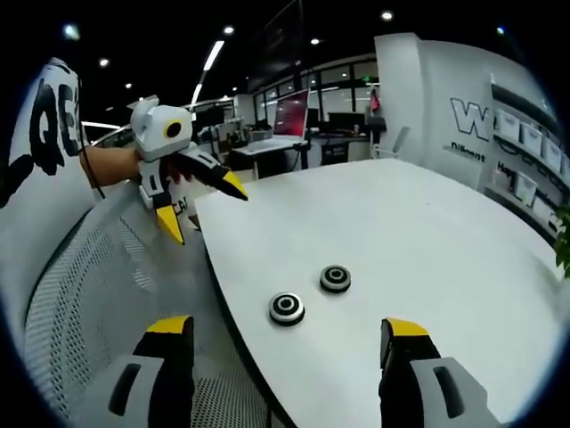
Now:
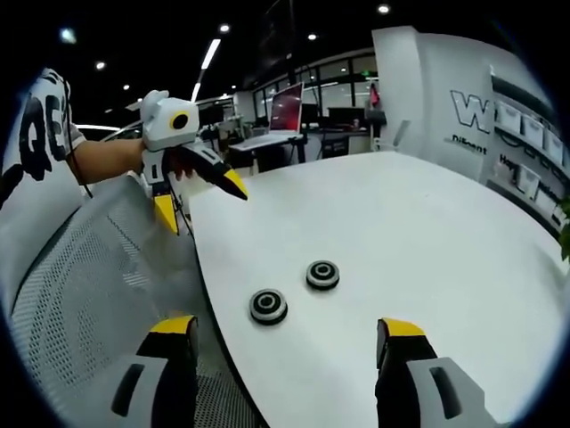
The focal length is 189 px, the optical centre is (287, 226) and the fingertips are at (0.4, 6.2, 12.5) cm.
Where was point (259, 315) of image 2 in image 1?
[279, 316]
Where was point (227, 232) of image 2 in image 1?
[236, 235]
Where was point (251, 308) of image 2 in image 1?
[271, 309]
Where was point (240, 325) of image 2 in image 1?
[259, 326]
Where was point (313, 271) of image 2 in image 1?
[327, 275]
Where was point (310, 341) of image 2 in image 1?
[327, 340]
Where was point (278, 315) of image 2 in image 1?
[297, 316]
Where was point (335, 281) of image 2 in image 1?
[347, 284]
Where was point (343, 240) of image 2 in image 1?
[351, 246]
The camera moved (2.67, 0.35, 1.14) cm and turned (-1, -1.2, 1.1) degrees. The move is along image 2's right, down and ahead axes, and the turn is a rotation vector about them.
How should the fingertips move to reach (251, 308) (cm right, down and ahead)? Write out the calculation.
Match in image 1: (271, 309)
Lens distortion: small
Corrected for the turn = (271, 309) rotated by (1, 1.2, -1.1) degrees = (277, 305)
Disparity in x = 277 - 251 = 26 px
Pixels from centre = 277 - 287 = -10 px
Depth = (focal length * move right - pixels from centre * move ahead) / disparity = (189 * 2.67 - (-10) * 1.14) / 26 = (504.63 - (-11.4)) / 26 = 516.03 / 26 = 19.8 cm
Right of the camera: about -4.0 cm
Down from the camera: about 9.3 cm
Offset = (right, down, depth) - fingertips = (-4.0, 9.3, 19.8) - (0.4, 6.2, 12.5) = (-4.4, 3.1, 7.3) cm
Between the fingers? no
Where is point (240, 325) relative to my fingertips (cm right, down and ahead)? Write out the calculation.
Match in image 1: (259, 326)
Lens distortion: too large to triangulate
Estimated depth: about 18.9 cm
Right of the camera: about -5.4 cm
Down from the camera: about 11.3 cm
Offset = (right, down, depth) - fingertips = (-5.4, 11.3, 18.9) - (0.4, 6.2, 12.5) = (-5.8, 5.1, 6.4) cm
Between the fingers? no
